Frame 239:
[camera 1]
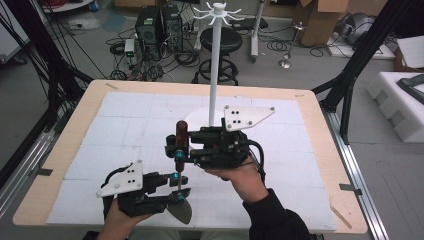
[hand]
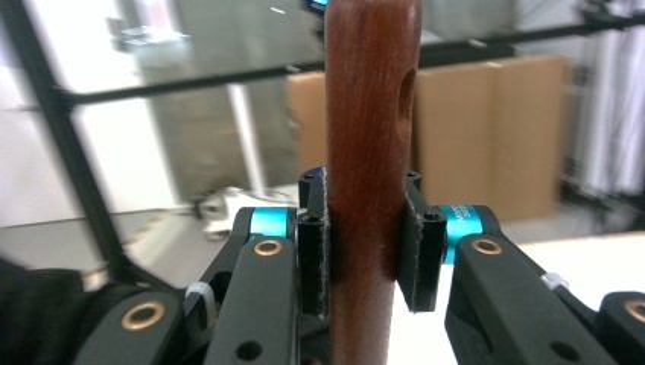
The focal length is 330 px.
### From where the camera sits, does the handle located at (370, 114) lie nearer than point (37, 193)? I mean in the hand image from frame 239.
yes

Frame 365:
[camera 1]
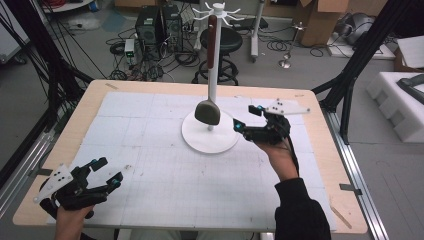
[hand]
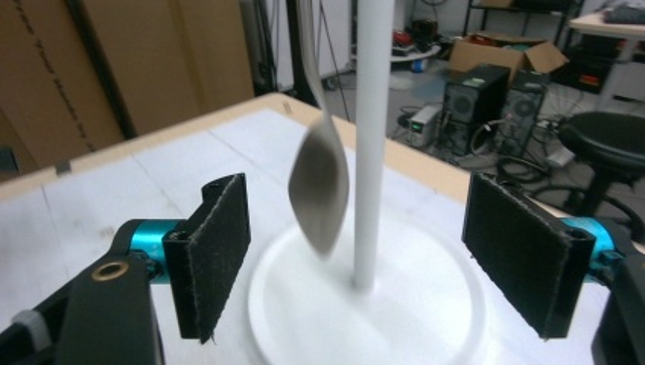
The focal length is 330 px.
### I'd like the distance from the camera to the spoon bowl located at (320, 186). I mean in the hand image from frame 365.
0.22 metres

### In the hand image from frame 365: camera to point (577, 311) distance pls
0.28 metres

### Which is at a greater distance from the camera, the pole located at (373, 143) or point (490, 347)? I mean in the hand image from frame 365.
point (490, 347)

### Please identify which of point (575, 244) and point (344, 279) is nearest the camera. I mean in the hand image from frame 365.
point (575, 244)

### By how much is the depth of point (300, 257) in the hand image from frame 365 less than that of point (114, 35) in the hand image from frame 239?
1.99 metres

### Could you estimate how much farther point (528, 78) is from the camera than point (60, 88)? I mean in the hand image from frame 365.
0.34 metres

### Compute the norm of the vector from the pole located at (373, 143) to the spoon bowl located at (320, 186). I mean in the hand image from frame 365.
0.04 metres

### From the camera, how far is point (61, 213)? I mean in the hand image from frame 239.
2.79 metres

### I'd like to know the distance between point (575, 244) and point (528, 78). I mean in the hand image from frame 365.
1.92 metres

